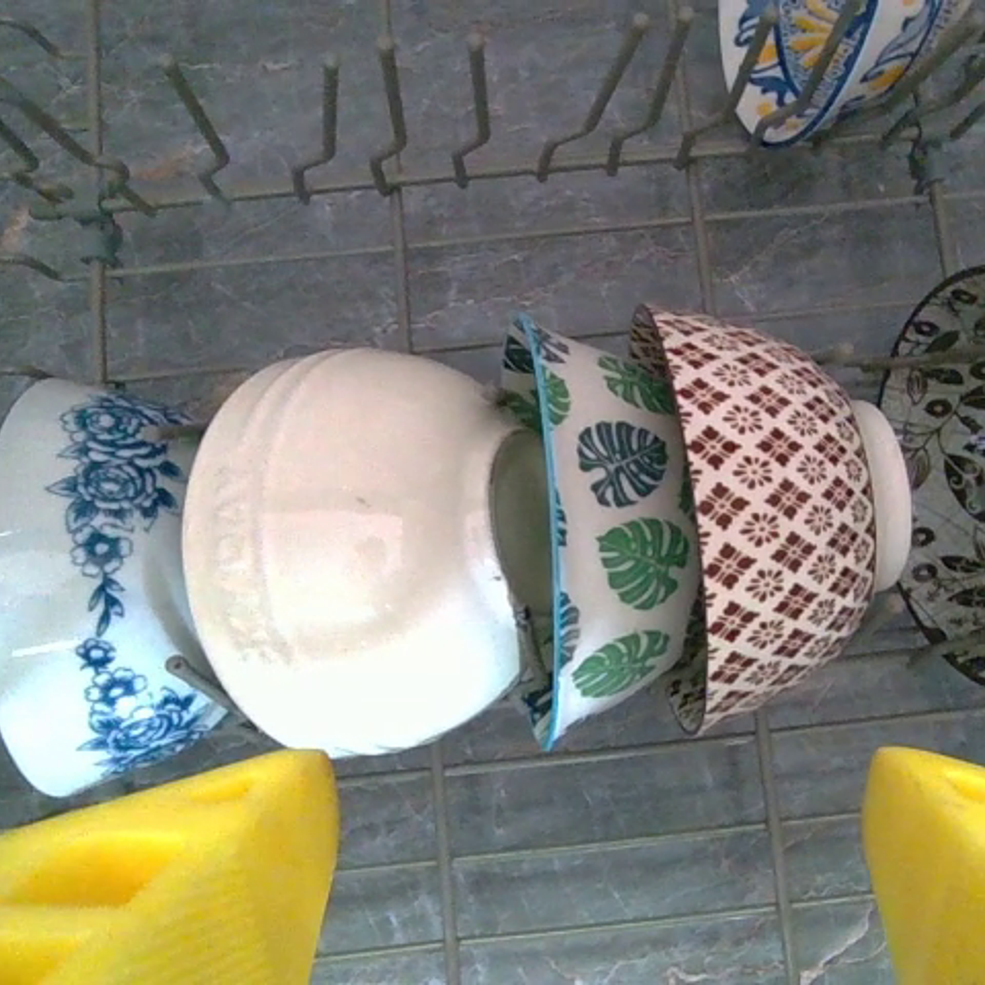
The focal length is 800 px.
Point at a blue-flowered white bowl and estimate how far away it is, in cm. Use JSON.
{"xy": [79, 596], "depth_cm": 18.2}
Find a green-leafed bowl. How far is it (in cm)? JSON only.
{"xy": [614, 553], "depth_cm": 18.2}
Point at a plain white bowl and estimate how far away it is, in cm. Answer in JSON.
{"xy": [356, 577], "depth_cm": 18.0}
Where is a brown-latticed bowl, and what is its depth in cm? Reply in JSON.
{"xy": [766, 534], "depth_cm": 17.1}
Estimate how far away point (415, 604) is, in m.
0.184
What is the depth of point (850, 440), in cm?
18.7
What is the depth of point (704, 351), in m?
0.185
